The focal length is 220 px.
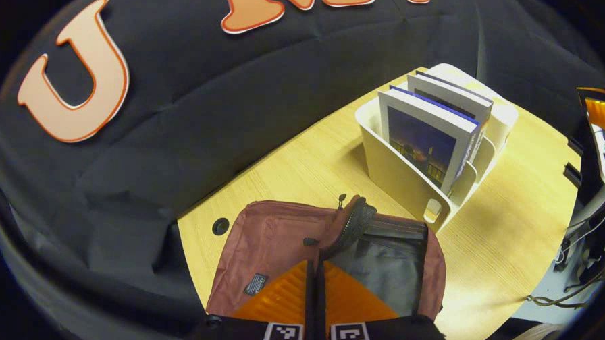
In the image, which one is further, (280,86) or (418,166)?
(280,86)

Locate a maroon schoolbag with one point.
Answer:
(268, 249)

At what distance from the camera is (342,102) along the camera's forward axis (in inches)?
26.10

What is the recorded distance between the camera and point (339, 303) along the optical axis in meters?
0.087

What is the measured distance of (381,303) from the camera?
83 millimetres

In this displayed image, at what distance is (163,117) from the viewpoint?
372 millimetres

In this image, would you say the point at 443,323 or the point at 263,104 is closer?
the point at 443,323

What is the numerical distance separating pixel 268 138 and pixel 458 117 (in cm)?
49.1

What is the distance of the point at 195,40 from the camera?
0.964ft

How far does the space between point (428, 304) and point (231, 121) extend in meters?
0.596

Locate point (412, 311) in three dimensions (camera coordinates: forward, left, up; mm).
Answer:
(266, -193, -280)

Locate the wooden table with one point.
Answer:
[504,236]

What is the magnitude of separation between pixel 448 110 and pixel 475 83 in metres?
0.325

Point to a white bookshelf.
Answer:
[403,185]

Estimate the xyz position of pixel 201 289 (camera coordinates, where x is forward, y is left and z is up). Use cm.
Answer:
(44.9, 27.4, -35.6)

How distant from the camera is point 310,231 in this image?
388mm

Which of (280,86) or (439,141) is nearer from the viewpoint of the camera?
(439,141)

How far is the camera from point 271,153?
68.2cm

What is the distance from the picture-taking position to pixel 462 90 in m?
0.265

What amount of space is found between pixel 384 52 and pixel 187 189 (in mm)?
763
